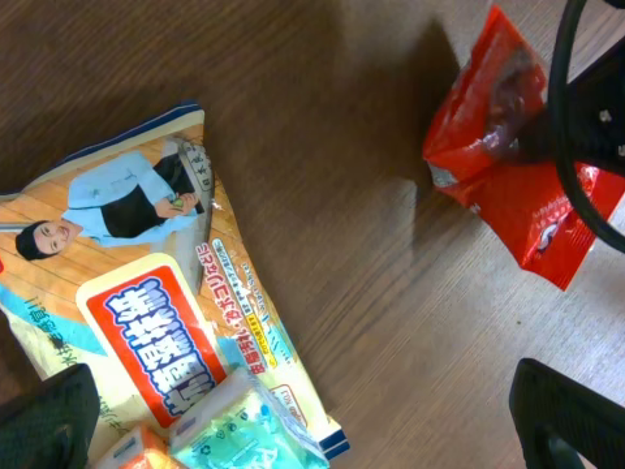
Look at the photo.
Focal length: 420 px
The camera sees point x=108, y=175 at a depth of 19.6 cm.
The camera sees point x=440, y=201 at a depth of 28.9 cm.
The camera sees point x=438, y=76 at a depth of 27.8 cm.
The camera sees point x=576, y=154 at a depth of 21.3 cm.
